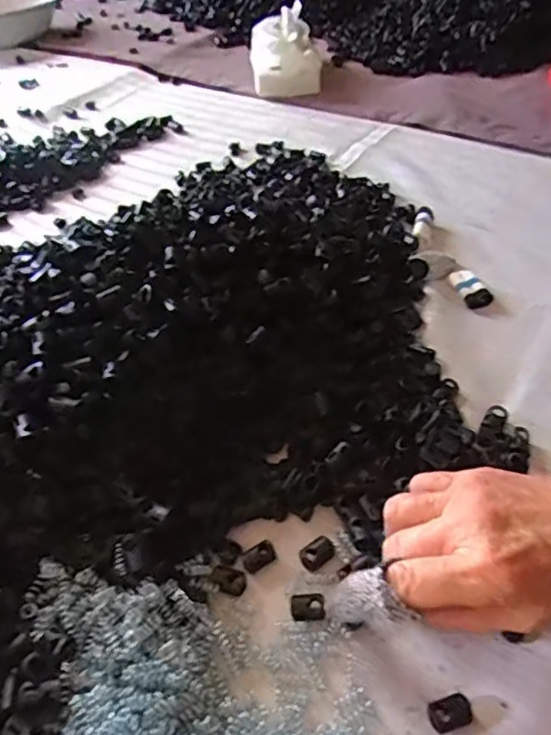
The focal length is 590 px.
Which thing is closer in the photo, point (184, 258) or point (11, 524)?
point (11, 524)

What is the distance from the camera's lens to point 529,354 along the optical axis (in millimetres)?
437

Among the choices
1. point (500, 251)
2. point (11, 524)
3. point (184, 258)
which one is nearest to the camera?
point (11, 524)

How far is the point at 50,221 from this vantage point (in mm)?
642

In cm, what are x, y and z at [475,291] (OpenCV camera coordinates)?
(16.3, -6.2, 48.6)

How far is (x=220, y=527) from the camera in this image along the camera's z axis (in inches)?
13.94

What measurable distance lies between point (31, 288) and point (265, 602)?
0.813 feet

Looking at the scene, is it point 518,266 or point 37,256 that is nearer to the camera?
point 37,256

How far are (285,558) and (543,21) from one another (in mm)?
732

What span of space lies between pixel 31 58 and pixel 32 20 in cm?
15.4

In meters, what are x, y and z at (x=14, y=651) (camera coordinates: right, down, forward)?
(-0.124, 0.135, 0.278)

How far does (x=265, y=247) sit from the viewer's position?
0.443m

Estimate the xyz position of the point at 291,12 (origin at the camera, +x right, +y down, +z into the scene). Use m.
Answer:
(0.022, -0.492, 0.827)

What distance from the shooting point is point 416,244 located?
537mm

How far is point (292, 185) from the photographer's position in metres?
0.622

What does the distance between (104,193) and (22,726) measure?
1.848 feet

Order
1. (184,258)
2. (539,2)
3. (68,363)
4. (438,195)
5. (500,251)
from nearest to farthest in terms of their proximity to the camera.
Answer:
(68,363)
(184,258)
(500,251)
(438,195)
(539,2)

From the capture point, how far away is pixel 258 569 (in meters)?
0.344

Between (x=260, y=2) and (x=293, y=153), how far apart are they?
468mm

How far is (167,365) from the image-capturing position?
0.382m

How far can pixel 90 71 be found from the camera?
0.930 m

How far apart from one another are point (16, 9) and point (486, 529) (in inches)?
48.90

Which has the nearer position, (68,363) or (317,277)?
(68,363)
